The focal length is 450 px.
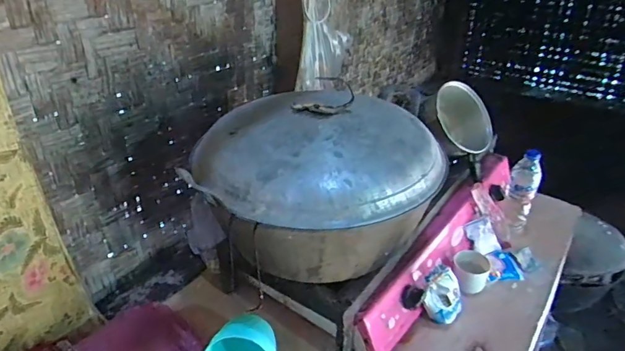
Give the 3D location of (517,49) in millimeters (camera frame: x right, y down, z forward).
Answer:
(1071, -662, 2340)

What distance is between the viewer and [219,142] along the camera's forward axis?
0.779 m

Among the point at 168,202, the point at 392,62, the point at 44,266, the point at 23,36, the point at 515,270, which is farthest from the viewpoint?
the point at 392,62

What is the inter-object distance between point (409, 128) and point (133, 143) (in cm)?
60.1

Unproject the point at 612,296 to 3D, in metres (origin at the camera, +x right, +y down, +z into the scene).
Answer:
(1.345, 0.543, 2.006)

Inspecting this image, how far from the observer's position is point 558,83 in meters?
2.206

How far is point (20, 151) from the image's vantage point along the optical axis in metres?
0.749

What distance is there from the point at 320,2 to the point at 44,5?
2.295ft

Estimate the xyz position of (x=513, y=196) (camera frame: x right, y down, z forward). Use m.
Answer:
(0.476, 0.049, 1.059)

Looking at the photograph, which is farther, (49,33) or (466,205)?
(466,205)

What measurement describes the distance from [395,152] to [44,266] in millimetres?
675

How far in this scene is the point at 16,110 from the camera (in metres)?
0.771

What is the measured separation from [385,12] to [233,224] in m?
1.320

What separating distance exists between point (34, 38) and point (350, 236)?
622 mm

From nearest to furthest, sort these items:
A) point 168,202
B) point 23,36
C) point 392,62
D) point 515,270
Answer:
point 23,36 < point 515,270 < point 168,202 < point 392,62

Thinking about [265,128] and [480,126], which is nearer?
[265,128]

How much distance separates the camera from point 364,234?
685mm

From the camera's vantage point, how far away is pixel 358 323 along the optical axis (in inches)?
31.46

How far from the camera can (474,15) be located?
2454mm

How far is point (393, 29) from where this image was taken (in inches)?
72.13

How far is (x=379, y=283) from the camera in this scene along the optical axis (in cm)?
80.6

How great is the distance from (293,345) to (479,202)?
1.795ft

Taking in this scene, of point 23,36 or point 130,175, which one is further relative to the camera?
point 130,175
